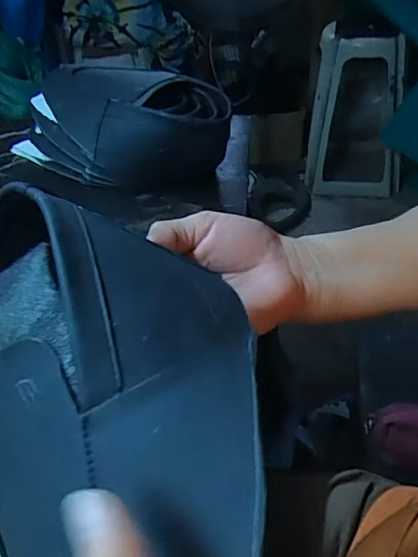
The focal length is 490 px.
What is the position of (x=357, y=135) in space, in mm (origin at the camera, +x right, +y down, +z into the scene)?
(591, -573, 1957)

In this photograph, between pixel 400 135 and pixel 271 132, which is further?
pixel 271 132

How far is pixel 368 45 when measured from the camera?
4.850 ft

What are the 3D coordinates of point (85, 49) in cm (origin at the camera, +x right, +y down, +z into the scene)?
(-44.1, -81.8, 171.2)

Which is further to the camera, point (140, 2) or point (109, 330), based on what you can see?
point (140, 2)

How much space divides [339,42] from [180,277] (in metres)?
1.47

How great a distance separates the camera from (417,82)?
4.948 feet

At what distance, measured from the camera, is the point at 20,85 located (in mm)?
1777

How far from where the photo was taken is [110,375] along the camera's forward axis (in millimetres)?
194

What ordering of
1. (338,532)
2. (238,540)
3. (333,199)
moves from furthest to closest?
(333,199), (338,532), (238,540)

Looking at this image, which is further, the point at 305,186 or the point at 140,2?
the point at 305,186

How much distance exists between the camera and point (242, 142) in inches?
27.32

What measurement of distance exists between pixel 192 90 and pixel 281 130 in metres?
1.34

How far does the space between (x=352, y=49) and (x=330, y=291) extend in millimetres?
1410

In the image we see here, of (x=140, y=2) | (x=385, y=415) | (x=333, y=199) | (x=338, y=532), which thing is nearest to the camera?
(x=338, y=532)

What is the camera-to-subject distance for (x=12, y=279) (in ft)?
0.72

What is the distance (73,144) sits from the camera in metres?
0.60

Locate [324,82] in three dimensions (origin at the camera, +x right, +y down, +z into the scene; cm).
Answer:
(37.2, -62.8, 156.4)

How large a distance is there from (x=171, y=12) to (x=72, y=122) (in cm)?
126.5

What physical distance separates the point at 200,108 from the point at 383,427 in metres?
0.42

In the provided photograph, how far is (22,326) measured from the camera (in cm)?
21.4

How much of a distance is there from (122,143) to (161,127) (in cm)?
5.2

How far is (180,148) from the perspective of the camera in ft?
1.87
